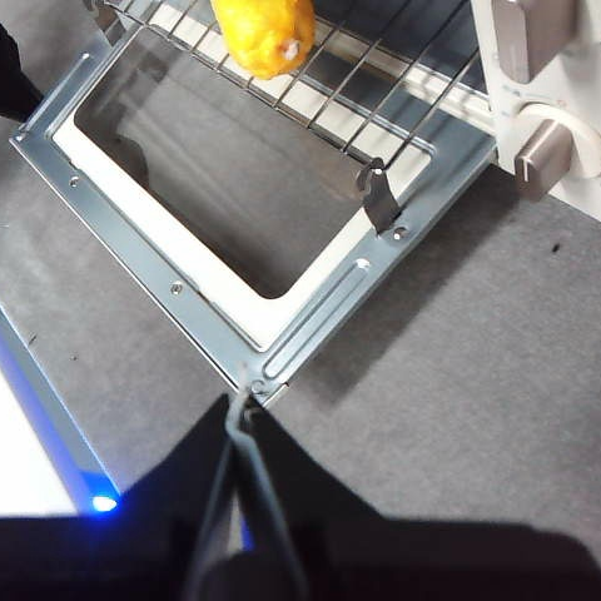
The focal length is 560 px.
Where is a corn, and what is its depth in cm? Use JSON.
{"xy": [264, 31], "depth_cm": 24.3}
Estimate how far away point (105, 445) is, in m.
0.35
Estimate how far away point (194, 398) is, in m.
0.33
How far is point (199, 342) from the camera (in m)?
0.29
